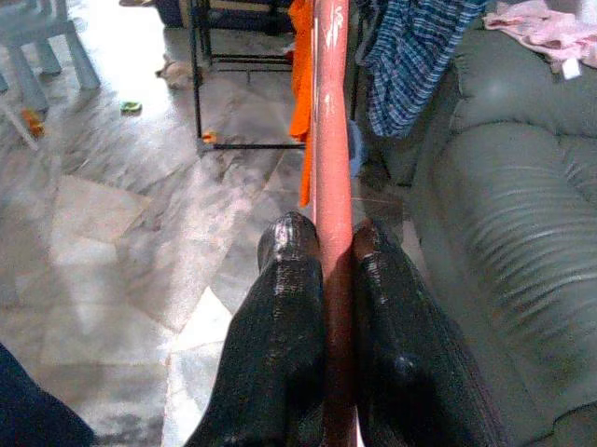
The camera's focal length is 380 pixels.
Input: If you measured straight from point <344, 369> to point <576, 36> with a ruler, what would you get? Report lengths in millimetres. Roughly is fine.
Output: I get 957 millimeters.
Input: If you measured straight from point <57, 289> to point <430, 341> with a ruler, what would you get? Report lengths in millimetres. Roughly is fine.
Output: I get 1036 millimeters.
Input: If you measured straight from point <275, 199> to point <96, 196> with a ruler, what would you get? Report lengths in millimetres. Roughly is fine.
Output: I get 535 millimeters.
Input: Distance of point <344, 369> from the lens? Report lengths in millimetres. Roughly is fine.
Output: About 73 millimeters from the camera.
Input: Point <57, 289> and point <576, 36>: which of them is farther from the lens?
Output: Point <57, 289> is the more distant one.
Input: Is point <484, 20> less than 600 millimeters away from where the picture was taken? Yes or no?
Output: no
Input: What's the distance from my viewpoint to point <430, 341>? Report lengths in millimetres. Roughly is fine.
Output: It's about 59 millimeters away.
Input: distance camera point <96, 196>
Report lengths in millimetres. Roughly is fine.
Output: Estimated at 1117 millimeters.
